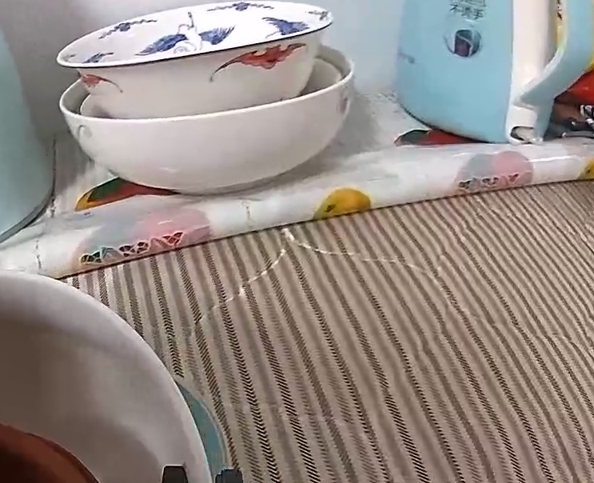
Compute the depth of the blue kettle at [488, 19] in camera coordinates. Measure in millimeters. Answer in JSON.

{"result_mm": 329}

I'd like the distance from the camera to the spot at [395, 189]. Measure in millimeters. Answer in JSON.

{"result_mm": 313}

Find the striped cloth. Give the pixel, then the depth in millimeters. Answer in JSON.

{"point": [472, 412], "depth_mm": 217}

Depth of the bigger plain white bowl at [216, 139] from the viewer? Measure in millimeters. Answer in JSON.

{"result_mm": 251}

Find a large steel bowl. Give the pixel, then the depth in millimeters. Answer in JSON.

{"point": null, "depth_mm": null}

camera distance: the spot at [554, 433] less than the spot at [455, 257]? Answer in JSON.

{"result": true}

